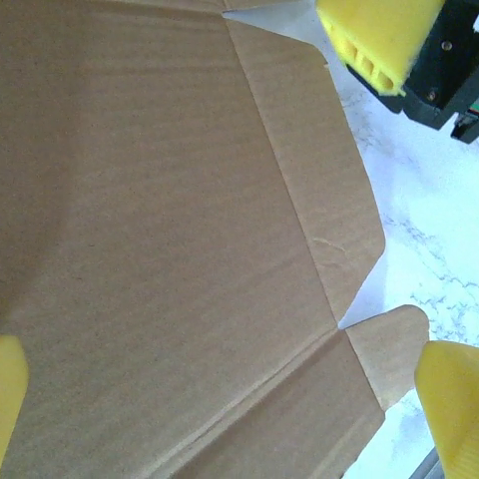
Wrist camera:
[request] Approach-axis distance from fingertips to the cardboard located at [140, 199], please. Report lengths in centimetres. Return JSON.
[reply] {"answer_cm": 5.7}
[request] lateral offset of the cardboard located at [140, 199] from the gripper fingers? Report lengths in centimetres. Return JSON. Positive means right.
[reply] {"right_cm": -2.9}
